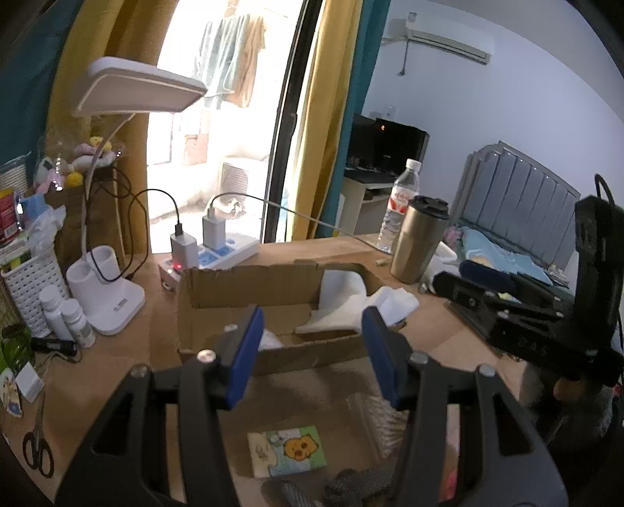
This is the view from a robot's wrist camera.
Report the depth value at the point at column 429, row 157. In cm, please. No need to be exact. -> ~180 cm.
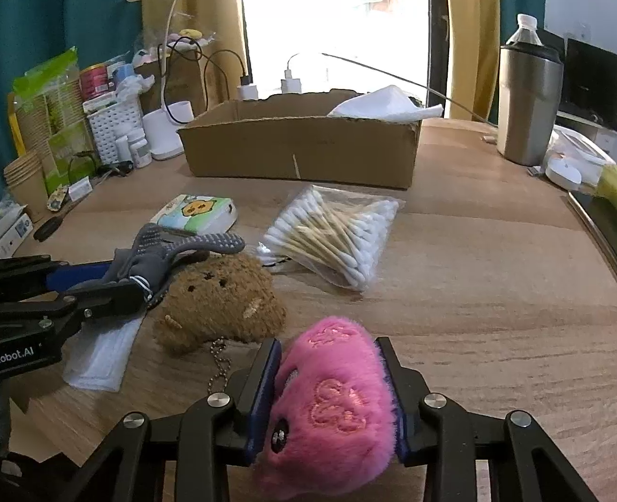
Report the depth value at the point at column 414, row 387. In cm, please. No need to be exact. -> ~8 cm.
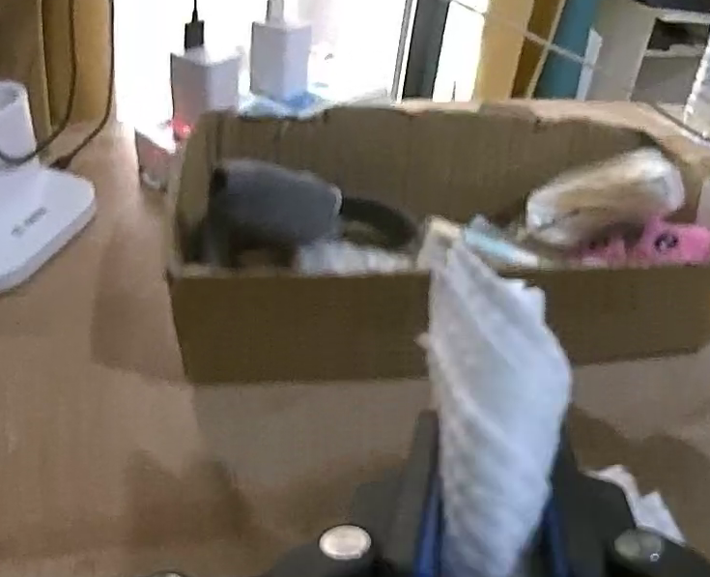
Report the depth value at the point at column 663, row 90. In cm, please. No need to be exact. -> ~128 cm.
